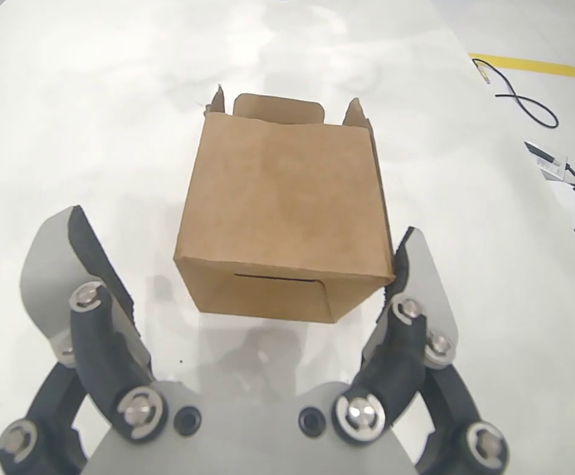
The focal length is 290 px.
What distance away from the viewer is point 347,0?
15.03 inches

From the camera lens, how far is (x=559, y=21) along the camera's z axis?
1.742 metres

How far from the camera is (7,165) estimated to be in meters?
0.194

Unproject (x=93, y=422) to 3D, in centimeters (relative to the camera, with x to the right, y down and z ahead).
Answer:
(-9.7, 9.3, 13.8)

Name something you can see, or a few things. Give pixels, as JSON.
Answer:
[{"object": "black cable", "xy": [528, 107]}]

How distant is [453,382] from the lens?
82 mm

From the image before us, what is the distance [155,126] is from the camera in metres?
0.232

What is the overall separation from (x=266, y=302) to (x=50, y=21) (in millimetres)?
419

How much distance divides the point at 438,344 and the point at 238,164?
88mm

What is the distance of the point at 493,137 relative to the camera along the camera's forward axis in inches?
11.23

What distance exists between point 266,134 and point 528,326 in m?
0.206

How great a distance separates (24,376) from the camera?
14.0 cm

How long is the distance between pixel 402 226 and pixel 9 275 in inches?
10.48

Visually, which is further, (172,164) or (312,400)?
(172,164)

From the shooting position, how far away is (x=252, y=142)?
4.63 inches

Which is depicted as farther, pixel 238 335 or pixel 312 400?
pixel 238 335

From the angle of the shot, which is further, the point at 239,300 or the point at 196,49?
the point at 196,49

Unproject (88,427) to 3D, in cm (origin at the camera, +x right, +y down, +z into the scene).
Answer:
(-9.8, 9.5, 13.6)
